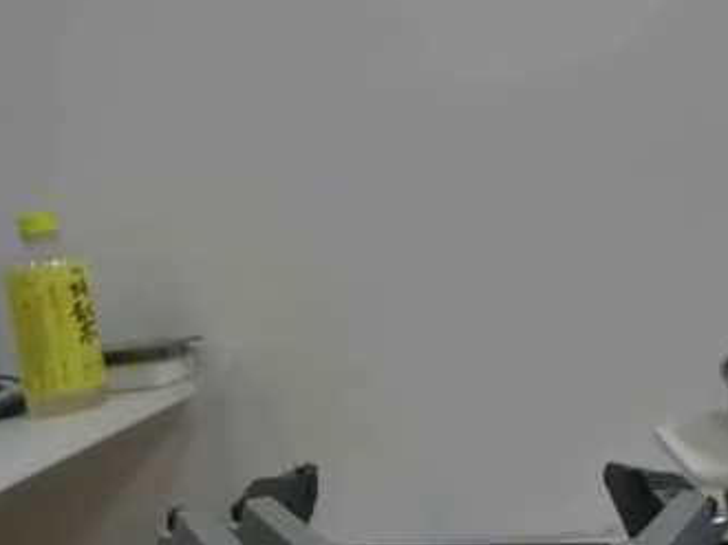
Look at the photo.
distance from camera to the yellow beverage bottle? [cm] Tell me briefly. Its depth is about 58.5 centimeters.
